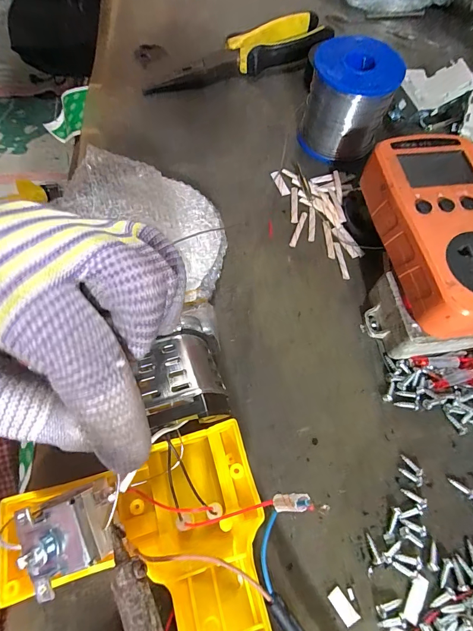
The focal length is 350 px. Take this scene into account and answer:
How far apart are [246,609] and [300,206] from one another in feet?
0.835

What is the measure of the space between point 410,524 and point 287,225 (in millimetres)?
209

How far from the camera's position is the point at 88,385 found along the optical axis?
97 millimetres

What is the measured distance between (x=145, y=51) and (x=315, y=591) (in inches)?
17.63

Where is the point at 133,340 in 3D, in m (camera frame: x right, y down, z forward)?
(-0.034, 0.008, 0.114)

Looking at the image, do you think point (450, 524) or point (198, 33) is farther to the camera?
point (198, 33)

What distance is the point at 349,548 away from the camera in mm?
188

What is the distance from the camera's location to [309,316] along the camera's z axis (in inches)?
9.44

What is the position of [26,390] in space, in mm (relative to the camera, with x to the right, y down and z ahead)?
(-65, 23, 108)

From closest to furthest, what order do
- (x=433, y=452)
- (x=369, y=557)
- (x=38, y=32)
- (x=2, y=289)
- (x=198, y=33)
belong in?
(x=2, y=289) → (x=369, y=557) → (x=433, y=452) → (x=198, y=33) → (x=38, y=32)

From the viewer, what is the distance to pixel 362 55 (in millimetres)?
264

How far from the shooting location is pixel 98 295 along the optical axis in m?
0.108

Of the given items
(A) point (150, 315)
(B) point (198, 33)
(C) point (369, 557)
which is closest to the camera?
(A) point (150, 315)

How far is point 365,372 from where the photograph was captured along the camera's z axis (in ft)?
0.745

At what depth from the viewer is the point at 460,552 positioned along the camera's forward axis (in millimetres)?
189

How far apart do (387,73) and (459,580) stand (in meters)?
0.320

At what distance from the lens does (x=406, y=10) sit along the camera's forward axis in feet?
1.288

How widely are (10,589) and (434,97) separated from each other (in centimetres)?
43.7

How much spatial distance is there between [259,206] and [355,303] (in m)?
0.106

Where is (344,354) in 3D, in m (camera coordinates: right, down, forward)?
(0.072, 0.026, 0.232)

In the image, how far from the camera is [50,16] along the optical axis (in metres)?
0.815

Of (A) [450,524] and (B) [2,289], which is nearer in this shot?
(B) [2,289]

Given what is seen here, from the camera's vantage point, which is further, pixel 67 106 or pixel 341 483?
pixel 67 106
